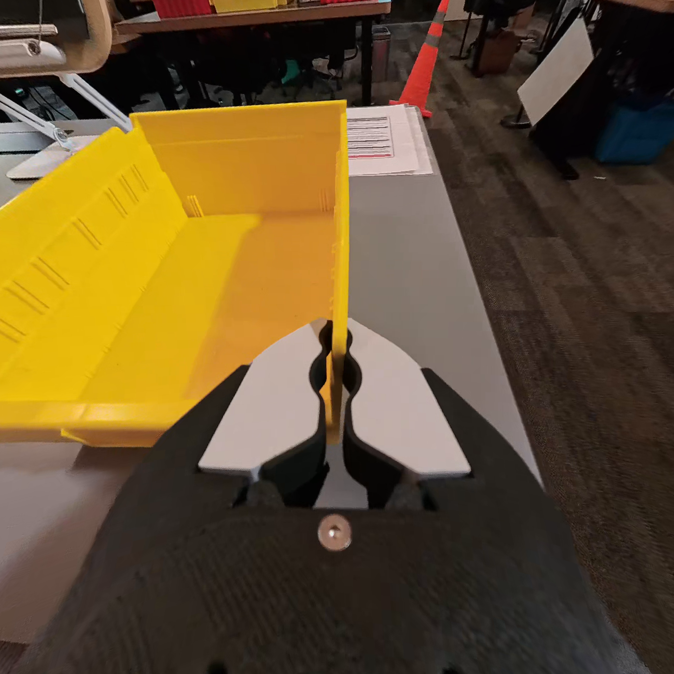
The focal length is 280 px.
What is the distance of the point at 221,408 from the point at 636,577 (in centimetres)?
109.0

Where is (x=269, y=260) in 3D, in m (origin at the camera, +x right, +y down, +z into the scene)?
(-0.067, -0.076, 0.280)

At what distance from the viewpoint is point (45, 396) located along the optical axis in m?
0.182

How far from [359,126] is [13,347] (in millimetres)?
556

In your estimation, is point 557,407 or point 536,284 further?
point 536,284

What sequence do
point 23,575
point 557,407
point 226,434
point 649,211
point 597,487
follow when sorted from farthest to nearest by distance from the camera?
point 649,211 → point 557,407 → point 597,487 → point 23,575 → point 226,434

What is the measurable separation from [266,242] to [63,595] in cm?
28.4

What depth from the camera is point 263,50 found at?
139.5cm

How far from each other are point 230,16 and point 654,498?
2.250 meters

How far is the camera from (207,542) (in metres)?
0.049

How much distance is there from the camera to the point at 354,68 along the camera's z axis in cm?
360.4

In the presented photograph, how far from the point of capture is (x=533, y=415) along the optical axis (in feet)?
2.957

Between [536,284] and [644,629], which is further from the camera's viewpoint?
[536,284]

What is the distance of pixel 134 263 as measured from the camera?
0.841 ft

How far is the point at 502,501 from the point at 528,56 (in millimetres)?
5388

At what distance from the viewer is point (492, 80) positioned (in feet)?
9.984

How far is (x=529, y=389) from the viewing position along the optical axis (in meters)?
0.951

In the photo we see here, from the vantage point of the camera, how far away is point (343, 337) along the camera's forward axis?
114 mm

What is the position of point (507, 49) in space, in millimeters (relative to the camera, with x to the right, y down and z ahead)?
(1825, -3077, 3029)

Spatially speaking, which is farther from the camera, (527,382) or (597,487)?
(527,382)

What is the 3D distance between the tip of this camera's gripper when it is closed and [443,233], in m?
0.221

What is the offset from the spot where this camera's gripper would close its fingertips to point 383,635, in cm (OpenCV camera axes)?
(0.7, 4.9, -10.6)

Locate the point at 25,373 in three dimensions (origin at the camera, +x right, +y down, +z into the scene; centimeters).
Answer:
(-18.9, 2.2, 17.2)

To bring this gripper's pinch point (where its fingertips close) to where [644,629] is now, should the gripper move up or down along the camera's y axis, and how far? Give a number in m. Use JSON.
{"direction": "down", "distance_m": 0.644}

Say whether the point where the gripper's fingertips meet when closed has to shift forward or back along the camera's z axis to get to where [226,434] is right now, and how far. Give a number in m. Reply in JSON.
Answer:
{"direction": "back", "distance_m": 0.073}

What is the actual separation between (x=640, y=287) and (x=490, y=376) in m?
1.547

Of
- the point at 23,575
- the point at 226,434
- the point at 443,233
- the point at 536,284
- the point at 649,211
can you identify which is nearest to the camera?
the point at 226,434
